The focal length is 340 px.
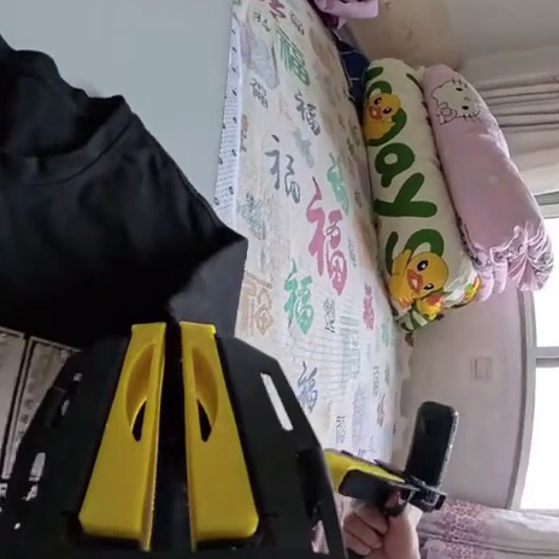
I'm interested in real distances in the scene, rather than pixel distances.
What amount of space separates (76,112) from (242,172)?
0.256m

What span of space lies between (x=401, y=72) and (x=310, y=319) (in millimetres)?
1135

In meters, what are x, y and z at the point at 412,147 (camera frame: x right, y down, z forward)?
(0.442, -0.416, 1.040)

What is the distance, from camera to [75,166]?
8.47 inches

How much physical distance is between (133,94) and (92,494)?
34.7cm

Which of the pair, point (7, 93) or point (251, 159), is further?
point (251, 159)

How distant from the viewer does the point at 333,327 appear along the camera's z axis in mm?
647

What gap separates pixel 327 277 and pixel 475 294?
74.1 cm

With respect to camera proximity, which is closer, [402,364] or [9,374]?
[9,374]

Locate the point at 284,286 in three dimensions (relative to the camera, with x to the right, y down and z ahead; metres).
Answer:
(0.008, 0.009, 0.500)

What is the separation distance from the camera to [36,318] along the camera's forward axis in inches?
7.14

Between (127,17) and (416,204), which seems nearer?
(127,17)

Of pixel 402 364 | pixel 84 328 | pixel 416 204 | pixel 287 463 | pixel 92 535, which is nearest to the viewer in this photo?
pixel 92 535

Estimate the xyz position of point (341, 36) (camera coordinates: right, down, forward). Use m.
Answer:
(0.334, -1.025, 1.281)

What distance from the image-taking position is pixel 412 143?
1044 mm

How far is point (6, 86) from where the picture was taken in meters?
0.167

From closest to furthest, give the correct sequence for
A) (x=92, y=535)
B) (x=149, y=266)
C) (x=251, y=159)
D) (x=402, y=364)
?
(x=92, y=535), (x=149, y=266), (x=251, y=159), (x=402, y=364)

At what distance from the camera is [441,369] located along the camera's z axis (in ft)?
4.521

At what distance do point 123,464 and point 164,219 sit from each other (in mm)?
260

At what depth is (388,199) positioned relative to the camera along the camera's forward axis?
1057mm

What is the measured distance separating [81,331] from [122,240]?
83 mm

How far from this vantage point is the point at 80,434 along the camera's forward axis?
0.064 metres

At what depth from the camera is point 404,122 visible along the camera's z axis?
1079 millimetres
